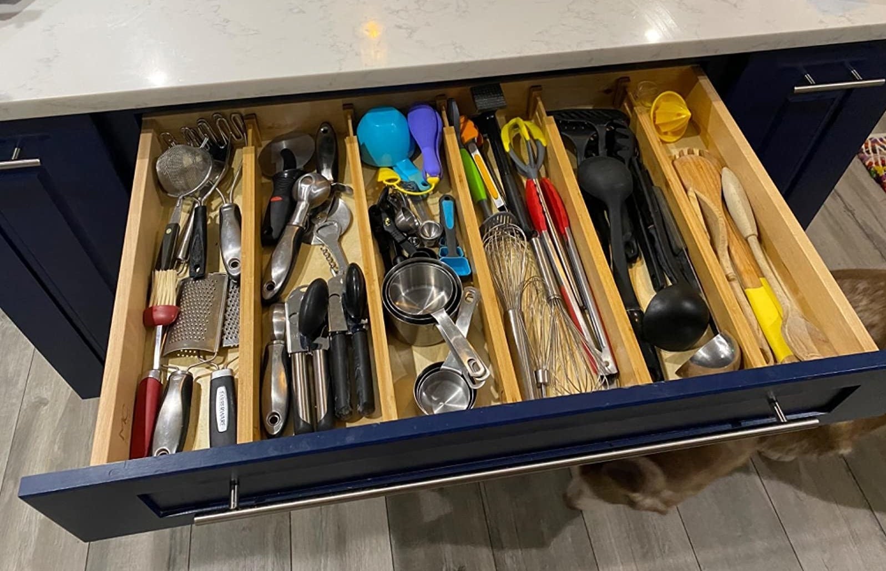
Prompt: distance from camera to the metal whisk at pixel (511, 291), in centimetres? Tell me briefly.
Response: Estimated at 106.1 cm.

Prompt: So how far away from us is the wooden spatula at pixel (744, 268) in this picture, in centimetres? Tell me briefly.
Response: Roughly 105.4 cm.

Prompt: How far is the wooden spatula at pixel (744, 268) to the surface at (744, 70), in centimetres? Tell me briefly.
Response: 26.7 cm or so.

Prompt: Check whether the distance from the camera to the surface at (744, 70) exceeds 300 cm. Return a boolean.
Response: false

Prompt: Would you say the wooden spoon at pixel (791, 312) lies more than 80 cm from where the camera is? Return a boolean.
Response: true

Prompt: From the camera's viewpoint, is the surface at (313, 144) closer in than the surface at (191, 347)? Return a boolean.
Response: false

